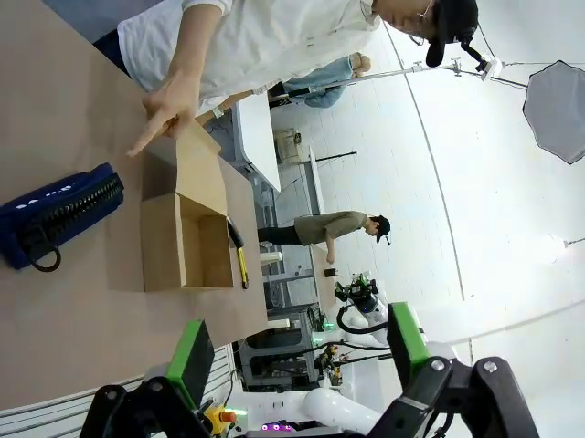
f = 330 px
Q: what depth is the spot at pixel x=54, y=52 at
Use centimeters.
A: 39 cm
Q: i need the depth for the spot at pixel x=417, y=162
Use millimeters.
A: 4098 mm
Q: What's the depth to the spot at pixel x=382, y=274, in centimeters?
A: 407 cm
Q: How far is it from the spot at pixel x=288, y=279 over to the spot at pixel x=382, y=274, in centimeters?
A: 178 cm
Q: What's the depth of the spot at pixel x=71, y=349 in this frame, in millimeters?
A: 370 mm
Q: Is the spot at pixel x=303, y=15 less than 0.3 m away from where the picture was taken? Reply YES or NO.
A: NO
